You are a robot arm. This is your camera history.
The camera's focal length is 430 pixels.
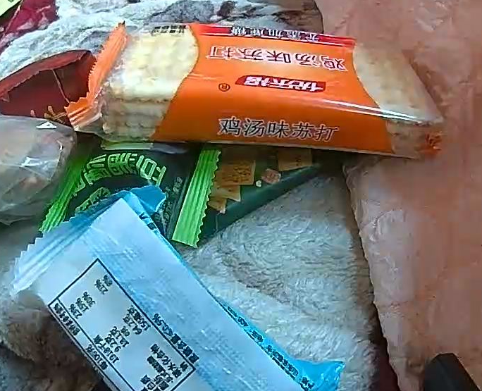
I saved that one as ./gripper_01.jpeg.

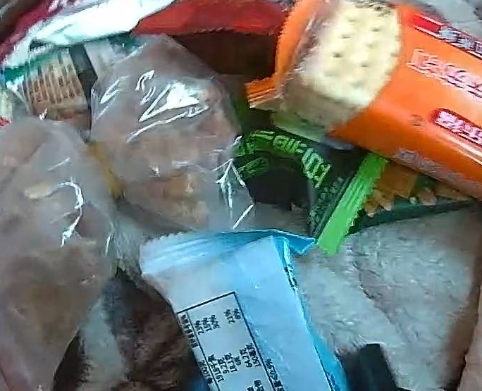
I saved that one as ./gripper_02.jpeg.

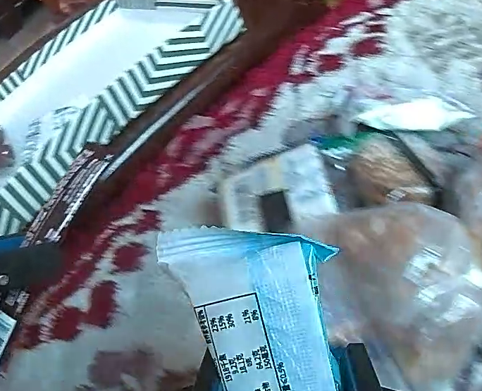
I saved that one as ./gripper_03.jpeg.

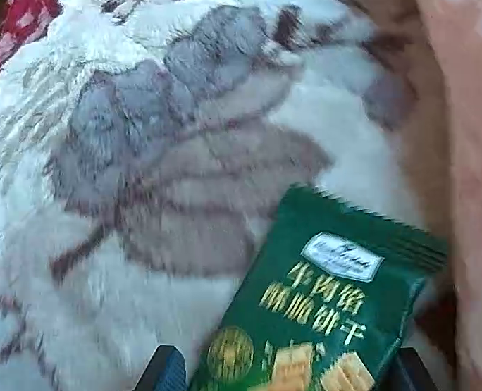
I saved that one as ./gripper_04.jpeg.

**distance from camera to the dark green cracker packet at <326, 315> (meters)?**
0.112 m

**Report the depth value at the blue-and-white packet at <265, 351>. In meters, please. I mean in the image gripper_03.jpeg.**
0.097 m

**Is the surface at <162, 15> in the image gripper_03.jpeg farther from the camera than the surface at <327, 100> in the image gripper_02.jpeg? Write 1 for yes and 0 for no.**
1

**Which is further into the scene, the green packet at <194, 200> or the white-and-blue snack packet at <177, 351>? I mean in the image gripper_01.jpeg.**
The green packet

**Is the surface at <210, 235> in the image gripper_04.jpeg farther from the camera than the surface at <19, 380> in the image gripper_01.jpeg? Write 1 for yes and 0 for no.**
1

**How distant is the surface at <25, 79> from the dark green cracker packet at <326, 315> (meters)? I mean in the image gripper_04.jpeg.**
0.228 m

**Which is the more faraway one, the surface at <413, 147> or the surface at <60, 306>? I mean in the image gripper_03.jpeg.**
The surface at <60, 306>

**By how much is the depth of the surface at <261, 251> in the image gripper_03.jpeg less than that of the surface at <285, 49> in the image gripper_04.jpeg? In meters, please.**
0.080 m

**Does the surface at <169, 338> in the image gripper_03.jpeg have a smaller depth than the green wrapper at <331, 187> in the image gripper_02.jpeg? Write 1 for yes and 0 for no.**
0

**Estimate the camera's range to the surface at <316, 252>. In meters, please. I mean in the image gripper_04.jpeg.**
0.124 m

